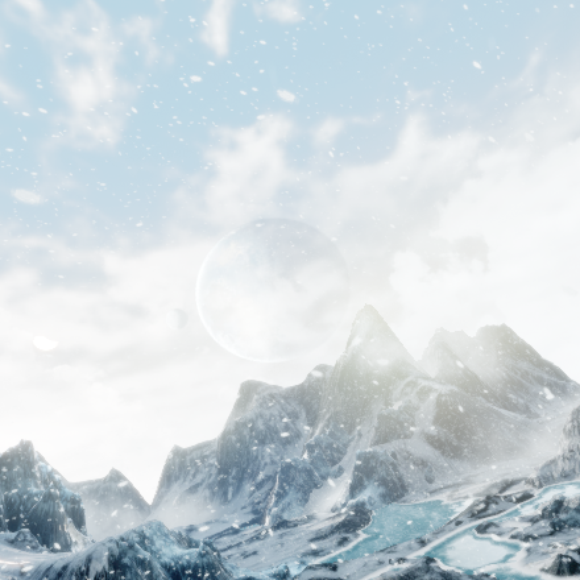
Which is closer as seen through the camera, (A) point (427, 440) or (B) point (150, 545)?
(B) point (150, 545)

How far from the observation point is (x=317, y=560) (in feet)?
87.5

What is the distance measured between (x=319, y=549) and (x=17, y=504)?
2388 centimetres

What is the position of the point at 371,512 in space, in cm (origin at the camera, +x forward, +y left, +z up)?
(4006, -817, -2243)

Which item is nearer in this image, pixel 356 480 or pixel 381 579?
pixel 381 579

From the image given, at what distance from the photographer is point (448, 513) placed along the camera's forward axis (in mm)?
30519

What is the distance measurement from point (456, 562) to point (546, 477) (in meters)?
15.0

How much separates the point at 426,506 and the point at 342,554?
12483 mm

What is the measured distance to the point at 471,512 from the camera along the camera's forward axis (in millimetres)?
25706

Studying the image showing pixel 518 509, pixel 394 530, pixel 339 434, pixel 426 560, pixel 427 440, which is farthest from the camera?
pixel 339 434

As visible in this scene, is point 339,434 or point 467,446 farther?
point 339,434

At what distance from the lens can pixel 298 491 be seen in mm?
55567

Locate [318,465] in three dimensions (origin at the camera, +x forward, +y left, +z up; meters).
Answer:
(60.54, -4.37, -26.63)

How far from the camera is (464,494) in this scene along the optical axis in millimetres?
33847

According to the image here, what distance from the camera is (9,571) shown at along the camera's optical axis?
2102 cm

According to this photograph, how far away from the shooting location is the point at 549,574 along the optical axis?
45.3ft

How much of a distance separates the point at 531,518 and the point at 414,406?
131 ft

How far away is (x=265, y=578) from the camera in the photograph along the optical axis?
22.7 metres

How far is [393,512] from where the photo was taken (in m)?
38.8

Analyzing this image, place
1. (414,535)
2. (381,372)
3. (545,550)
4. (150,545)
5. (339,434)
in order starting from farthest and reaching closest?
(381,372) > (339,434) > (414,535) > (150,545) > (545,550)

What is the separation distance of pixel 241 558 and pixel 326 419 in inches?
1617

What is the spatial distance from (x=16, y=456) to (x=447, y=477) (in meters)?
42.9

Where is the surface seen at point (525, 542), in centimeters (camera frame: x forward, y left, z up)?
(1780, -1066, -1153)
